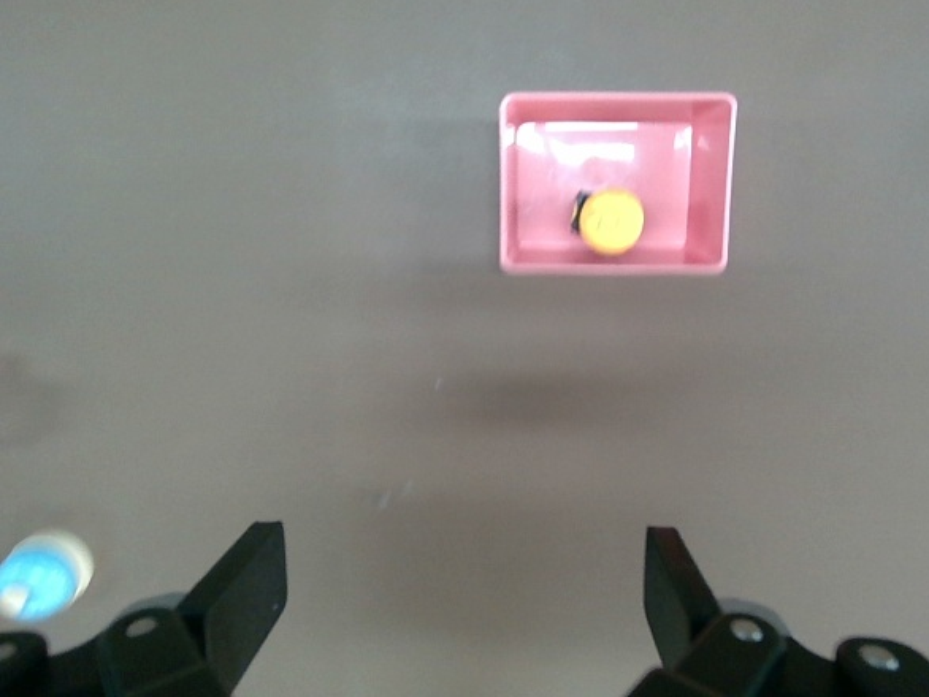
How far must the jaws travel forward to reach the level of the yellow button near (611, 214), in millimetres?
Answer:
221 millimetres.
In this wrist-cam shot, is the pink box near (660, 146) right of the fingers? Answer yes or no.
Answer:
Yes.
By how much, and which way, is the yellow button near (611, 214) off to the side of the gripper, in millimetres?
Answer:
73 millimetres right.
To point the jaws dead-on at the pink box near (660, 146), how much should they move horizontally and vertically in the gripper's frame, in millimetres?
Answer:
121 millimetres right; 151 millimetres up.
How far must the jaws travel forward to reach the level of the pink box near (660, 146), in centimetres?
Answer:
29.8 centimetres.
